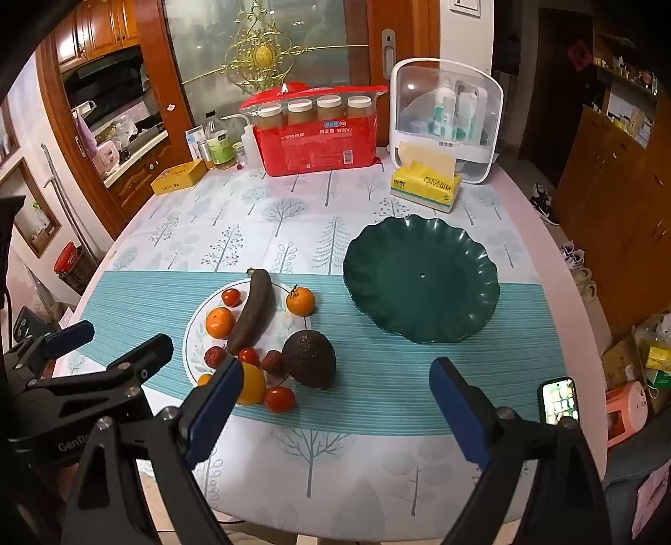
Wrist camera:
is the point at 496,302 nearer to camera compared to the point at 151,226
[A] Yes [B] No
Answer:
A
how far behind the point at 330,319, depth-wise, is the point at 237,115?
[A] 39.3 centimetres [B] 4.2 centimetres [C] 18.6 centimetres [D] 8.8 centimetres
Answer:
C
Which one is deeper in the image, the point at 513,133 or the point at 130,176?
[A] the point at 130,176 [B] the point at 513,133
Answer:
B
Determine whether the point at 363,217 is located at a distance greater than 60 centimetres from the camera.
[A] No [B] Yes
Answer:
A
